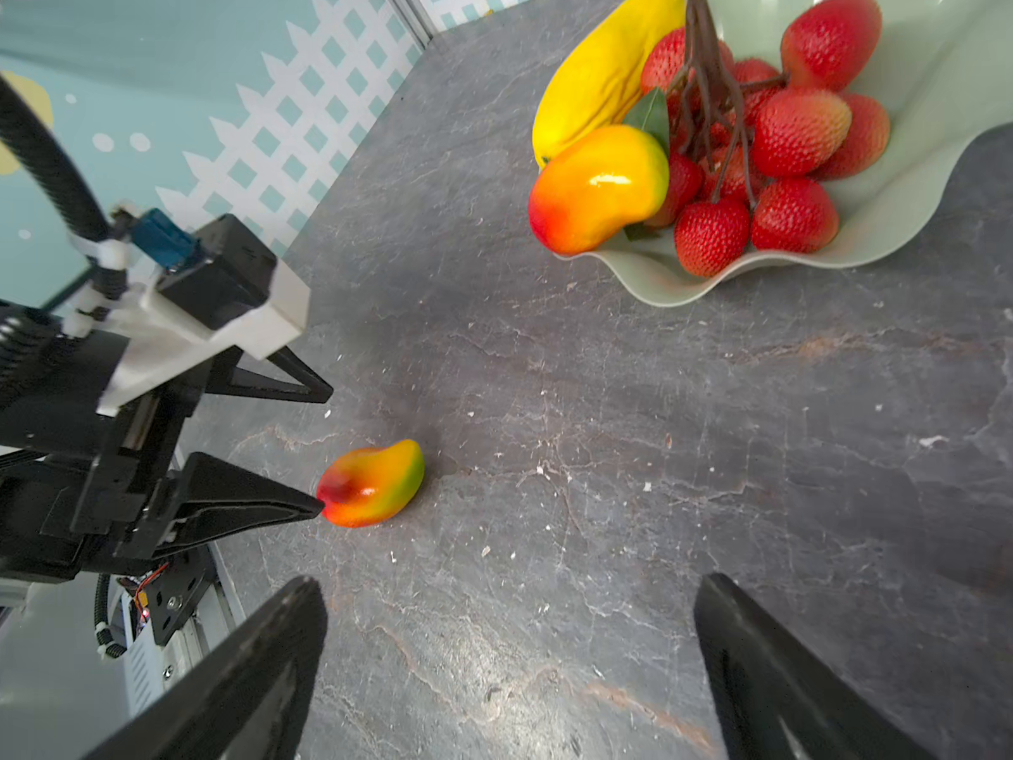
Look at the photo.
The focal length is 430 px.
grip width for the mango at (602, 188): 4.6 cm
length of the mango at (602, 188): 7.3 cm
